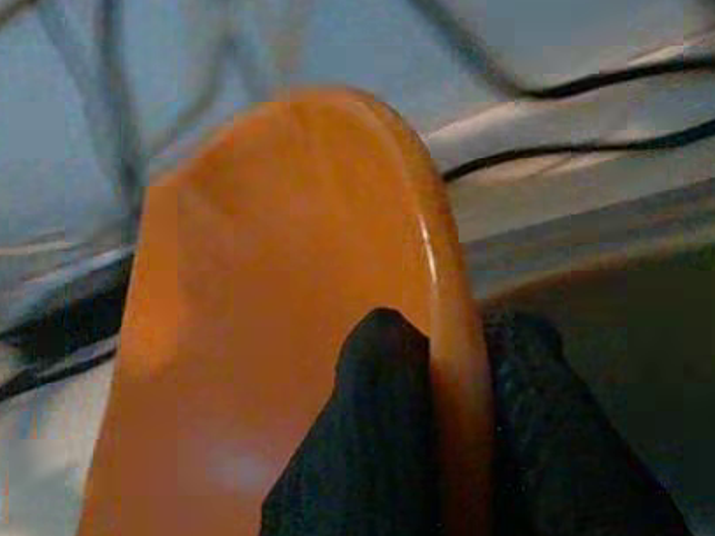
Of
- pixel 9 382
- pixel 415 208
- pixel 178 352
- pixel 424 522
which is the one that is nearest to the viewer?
pixel 424 522

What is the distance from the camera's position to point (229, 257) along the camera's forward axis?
0.197m

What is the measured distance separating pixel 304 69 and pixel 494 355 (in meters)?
0.324

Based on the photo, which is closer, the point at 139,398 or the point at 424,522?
the point at 424,522

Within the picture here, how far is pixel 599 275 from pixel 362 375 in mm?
231

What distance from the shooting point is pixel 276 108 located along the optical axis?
0.152 metres

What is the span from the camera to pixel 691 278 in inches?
10.58

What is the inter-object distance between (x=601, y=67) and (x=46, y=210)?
39.3 centimetres

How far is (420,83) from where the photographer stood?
14.38 inches

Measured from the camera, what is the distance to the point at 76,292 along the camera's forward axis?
50.1cm

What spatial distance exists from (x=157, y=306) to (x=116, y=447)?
4.4 centimetres

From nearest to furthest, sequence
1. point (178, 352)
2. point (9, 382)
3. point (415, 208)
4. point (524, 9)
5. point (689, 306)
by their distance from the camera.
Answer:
point (415, 208)
point (178, 352)
point (689, 306)
point (524, 9)
point (9, 382)

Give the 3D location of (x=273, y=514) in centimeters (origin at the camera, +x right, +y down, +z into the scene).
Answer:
(-0.8, 2.3, 6.6)

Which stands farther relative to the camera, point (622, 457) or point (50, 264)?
point (50, 264)

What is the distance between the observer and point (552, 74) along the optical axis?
13.15 inches

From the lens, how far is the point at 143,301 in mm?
217

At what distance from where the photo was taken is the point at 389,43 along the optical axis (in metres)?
0.356

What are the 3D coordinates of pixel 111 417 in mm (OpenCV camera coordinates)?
(-75, 46, 217)

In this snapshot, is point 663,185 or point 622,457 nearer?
point 622,457

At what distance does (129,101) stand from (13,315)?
0.253 meters

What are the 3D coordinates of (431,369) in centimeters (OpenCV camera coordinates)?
(0.8, 1.2, 8.0)

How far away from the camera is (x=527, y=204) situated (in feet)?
1.115

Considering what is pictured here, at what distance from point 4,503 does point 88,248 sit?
0.680ft
